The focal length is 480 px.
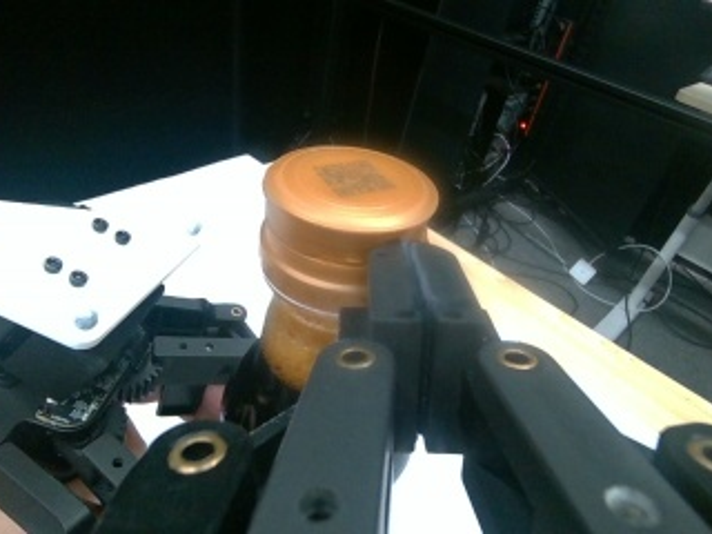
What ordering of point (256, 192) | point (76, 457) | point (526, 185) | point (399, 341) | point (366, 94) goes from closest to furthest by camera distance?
point (399, 341), point (76, 457), point (256, 192), point (366, 94), point (526, 185)

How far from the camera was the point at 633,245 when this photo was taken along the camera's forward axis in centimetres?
153.1

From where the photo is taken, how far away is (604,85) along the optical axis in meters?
0.895

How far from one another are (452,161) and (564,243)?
21.26 inches

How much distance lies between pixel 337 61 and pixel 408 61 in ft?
0.674

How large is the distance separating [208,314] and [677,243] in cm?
152.9

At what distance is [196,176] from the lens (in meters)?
0.539

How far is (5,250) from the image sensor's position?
11.5 cm

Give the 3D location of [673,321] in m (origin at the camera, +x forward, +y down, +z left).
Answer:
(1.548, 0.180, -1.042)

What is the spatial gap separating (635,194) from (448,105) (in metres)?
0.665

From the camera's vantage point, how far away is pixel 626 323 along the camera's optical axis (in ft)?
4.733

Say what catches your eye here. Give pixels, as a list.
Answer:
- cap [350, 188]

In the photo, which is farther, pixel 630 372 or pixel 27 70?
pixel 27 70

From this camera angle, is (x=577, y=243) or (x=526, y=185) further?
(x=526, y=185)

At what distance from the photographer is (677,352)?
1.430m

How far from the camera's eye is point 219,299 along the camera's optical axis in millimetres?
400

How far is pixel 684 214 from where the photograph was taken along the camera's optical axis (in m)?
1.393

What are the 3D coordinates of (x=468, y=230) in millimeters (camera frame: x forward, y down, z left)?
(1749, -134, -411)
